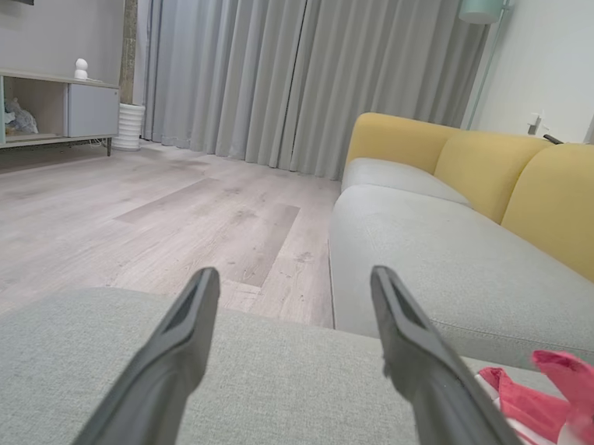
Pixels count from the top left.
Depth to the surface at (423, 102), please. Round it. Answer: 348 centimeters.
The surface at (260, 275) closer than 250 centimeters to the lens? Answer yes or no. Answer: Yes.
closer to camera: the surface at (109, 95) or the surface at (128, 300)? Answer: The surface at (128, 300).
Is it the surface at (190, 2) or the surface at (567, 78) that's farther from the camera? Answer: The surface at (190, 2).
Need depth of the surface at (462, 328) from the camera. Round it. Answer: 56 centimeters.
